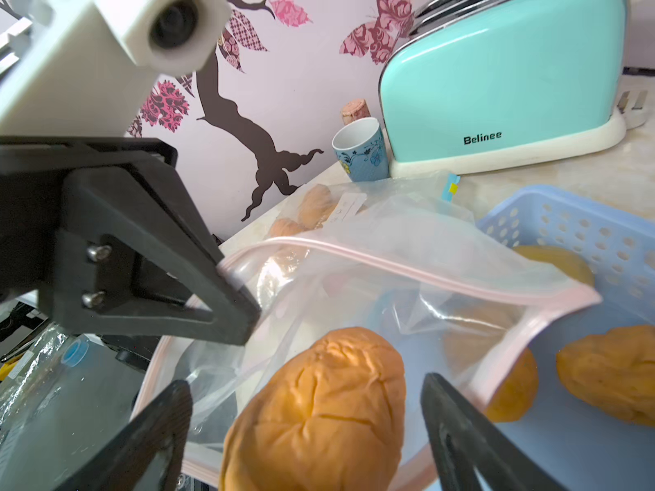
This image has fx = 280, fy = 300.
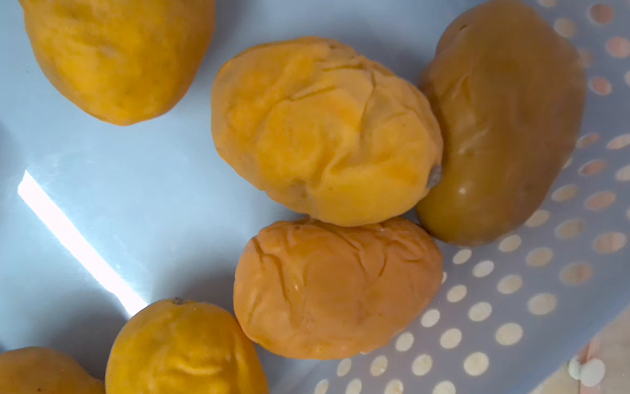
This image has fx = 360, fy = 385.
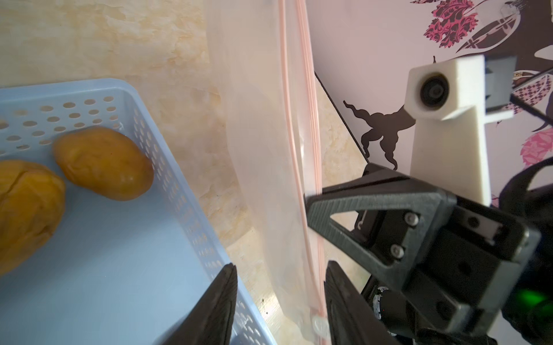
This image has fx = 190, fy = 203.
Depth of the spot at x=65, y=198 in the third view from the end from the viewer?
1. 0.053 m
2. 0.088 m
2
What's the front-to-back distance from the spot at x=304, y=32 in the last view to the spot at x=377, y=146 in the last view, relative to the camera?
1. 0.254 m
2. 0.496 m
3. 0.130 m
2
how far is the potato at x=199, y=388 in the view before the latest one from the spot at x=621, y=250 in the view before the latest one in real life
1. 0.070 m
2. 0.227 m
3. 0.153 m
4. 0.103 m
3
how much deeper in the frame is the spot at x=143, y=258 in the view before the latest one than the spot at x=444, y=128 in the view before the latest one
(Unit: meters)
0.028 m.
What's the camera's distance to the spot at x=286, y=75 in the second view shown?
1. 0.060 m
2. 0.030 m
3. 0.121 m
3
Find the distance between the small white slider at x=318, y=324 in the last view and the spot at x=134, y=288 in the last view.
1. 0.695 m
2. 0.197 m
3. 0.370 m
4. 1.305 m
2
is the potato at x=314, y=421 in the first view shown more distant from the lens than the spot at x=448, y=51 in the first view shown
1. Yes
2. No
2
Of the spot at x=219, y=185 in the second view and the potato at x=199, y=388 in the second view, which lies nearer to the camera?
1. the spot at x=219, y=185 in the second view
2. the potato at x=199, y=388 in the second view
2
